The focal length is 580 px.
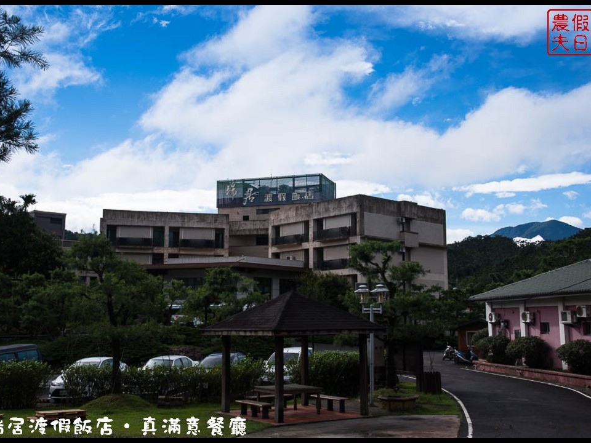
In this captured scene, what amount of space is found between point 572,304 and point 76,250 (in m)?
19.7

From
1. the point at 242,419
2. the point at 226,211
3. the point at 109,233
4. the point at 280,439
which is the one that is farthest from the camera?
the point at 226,211

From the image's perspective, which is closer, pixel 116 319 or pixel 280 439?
pixel 280 439

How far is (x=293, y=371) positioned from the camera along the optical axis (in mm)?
19688

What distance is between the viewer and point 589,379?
21.1 meters

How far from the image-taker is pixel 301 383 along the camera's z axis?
1766cm

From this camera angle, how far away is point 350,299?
69.5 feet

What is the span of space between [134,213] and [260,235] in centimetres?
1296

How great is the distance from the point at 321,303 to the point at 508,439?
20.1 feet

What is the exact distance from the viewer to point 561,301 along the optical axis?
2496 cm

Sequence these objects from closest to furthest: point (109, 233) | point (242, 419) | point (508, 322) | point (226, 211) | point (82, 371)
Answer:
point (242, 419) < point (82, 371) < point (508, 322) < point (109, 233) < point (226, 211)

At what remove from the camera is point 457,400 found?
61.0 feet

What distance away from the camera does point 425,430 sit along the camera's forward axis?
13250mm

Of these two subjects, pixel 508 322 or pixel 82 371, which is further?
pixel 508 322

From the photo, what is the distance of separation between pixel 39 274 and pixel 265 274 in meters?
18.9

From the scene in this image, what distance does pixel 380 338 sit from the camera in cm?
2045

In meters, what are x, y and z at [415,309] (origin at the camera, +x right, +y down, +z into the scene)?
(4.13, 3.04, 19.98)

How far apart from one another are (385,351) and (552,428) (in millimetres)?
10240

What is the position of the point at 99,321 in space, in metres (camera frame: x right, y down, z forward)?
(-6.03, 3.08, 17.75)

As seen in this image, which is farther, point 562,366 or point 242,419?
point 562,366

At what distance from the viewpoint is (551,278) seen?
2862 cm

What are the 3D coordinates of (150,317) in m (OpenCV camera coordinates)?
(-4.56, 3.01, 18.19)

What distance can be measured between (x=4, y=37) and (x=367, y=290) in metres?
12.9
